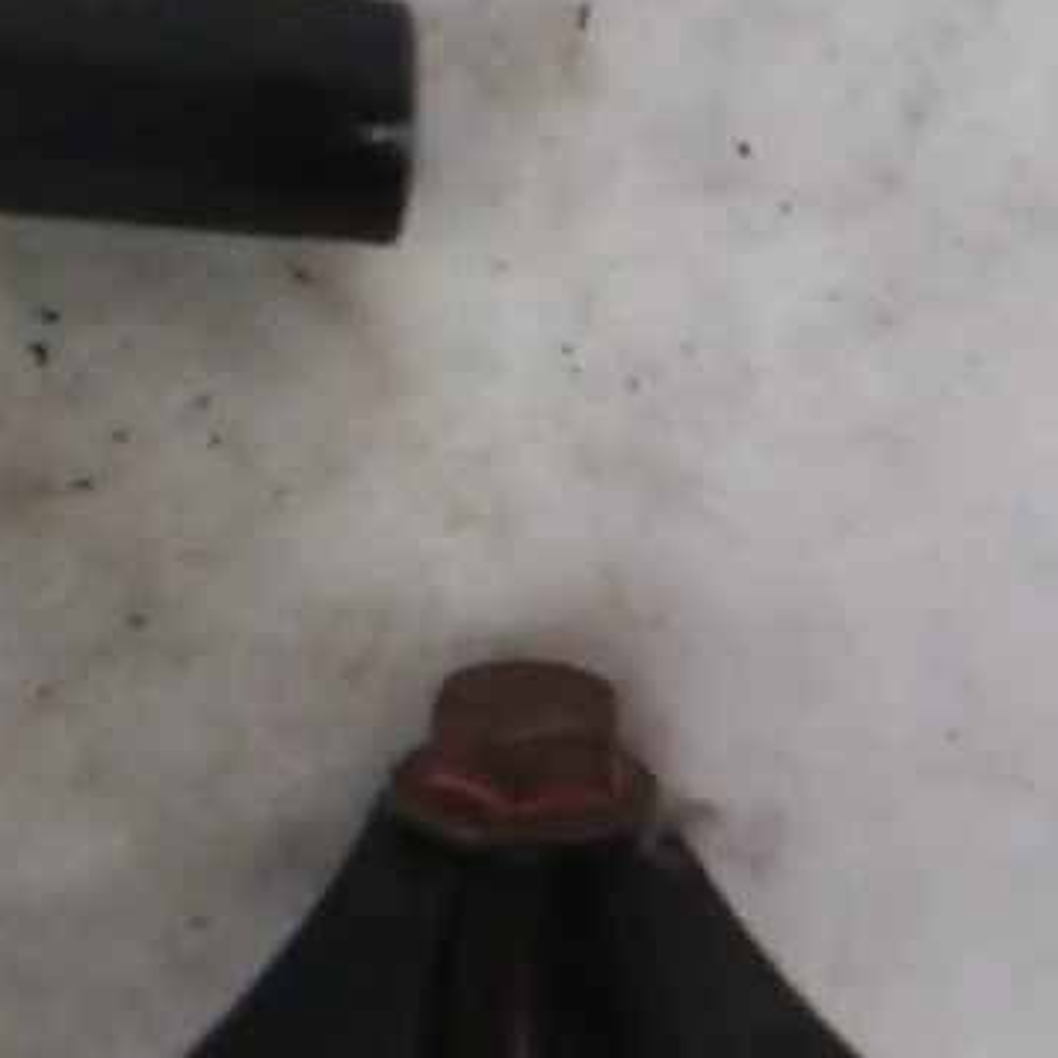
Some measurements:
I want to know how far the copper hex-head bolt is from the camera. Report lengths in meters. I'd estimate 0.106 m.
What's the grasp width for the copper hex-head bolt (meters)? 0.017 m
